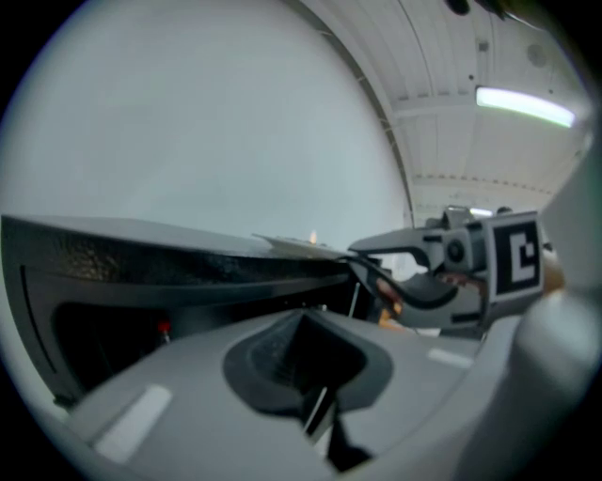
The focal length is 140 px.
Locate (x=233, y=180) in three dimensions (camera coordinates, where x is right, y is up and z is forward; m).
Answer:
(-0.207, 0.184, 0.389)

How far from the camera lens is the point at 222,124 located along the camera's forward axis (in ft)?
1.059

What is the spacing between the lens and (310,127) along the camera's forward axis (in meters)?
0.569

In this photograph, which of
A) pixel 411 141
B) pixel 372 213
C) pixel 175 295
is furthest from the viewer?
pixel 411 141

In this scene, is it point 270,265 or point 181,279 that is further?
point 270,265

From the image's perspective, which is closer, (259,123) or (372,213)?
(259,123)

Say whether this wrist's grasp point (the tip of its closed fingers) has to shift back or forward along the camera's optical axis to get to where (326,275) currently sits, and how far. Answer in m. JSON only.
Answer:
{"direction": "forward", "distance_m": 0.061}

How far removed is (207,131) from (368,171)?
1167 millimetres

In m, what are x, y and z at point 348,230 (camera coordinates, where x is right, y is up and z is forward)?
(0.317, 0.069, 0.929)

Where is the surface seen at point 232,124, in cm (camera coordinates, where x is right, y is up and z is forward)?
(-21.5, 36.6, 34.3)

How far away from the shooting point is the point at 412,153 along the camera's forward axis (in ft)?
5.777

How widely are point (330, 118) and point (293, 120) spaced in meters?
0.324

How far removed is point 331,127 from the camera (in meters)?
0.672

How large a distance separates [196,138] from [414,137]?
251.7cm

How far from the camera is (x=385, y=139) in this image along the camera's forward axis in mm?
1400

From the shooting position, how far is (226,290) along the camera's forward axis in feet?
0.325

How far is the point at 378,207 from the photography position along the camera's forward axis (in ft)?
4.344

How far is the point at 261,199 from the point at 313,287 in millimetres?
399

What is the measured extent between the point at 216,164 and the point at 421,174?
134.61 inches

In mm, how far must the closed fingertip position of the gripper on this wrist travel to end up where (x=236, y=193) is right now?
411

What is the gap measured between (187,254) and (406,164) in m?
2.963

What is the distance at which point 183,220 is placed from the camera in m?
0.311

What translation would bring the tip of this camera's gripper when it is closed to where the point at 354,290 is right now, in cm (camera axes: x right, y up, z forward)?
(9.1, -4.1, 14.1)

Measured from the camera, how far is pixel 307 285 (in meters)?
0.145

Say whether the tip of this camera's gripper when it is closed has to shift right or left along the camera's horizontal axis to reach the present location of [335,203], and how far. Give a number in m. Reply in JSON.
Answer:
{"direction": "right", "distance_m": 0.183}

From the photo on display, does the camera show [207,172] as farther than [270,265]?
Yes

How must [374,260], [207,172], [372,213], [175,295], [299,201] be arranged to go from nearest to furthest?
[175,295], [374,260], [207,172], [299,201], [372,213]
